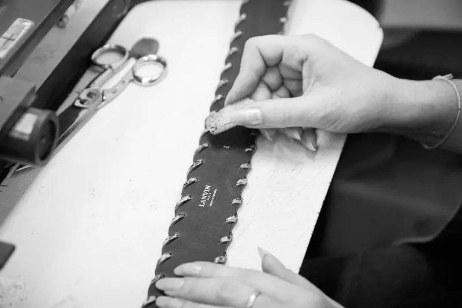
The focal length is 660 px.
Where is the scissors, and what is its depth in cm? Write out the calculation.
Position in the image: (106, 95)
Endpoints: (16, 170), (156, 49)
Apparent size = √((156 - 16)² + (170 - 49)²) = 185 px
Real size ≈ 17.5 cm
Depth = focal length × real size / apparent size = 660 × 17.5 / 185 = 62.4 cm
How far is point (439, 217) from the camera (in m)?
0.607
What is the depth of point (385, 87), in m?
0.582
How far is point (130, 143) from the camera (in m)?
0.596
